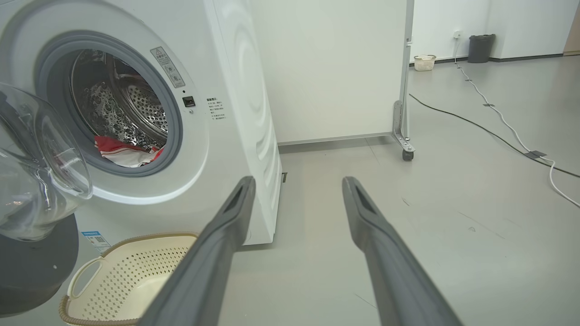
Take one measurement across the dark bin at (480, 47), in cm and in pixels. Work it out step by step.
Physical span ≈ 21.3 cm
Edge pixels: (469, 47), (492, 49)
Apparent span = √((492 - 469)² + (49 - 47)²) = 23 px
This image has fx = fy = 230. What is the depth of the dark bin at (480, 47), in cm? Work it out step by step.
Depth = focal length × physical span / apparent span = 230 × 21.3 / 23 = 213.0 cm
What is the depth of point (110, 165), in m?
0.51
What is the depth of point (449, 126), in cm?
110.7
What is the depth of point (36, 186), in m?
0.30
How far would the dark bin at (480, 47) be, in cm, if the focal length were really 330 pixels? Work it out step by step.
Depth = focal length × physical span / apparent span = 330 × 21.3 / 23 = 305.6 cm
